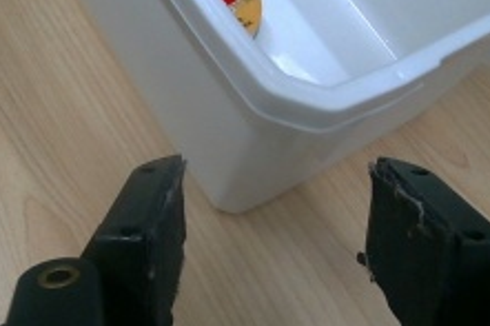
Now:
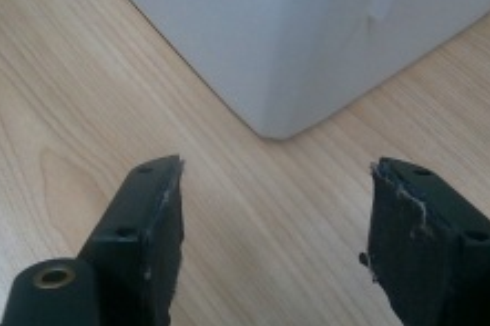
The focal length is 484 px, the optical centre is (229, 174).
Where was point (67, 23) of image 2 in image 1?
[57, 71]
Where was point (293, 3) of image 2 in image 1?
[255, 146]
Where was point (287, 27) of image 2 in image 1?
[248, 157]
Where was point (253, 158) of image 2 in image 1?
[208, 224]
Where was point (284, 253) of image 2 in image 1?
[223, 312]
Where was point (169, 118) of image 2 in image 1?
hidden
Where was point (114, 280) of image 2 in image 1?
on the gripper
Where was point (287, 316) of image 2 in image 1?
out of view
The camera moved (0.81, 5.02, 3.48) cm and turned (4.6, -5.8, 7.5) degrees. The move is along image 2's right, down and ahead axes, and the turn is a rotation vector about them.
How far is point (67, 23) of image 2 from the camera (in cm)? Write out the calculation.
Match in image 1: (57, 71)
Lens distortion: small
Corrected for the turn = (57, 71) rotated by (-4.6, 5.8, -7.5) degrees = (103, 133)
Parallax in y = 133 − 23 = 110 px
Pixels from centre = 133 − 174 = -41 px
Depth = (focal length × move down − pixels from centre × move ahead) ÷ parallax = (484 × 5.02 − (-41) × 3.48) ÷ 110 = (2429.68 − (-142.68)) ÷ 110 = 2572.36 ÷ 110 = 23.4 cm
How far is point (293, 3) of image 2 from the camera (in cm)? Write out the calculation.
Match in image 1: (255, 146)
Lens distortion: small
Corrected for the turn = (255, 146) rotated by (-4.6, 5.8, -7.5) degrees = (303, 178)
Parallax in y = 178 − 3 = 175 px
Pixels from centre = 178 − 174 = 4 px
Depth = (focal length × move down − pixels from centre × move ahead) ÷ parallax = (484 × 5.02 − 4 × 3.48) ÷ 175 = (2429.68 − 13.92) ÷ 175 = 2415.76 ÷ 175 = 13.8 cm
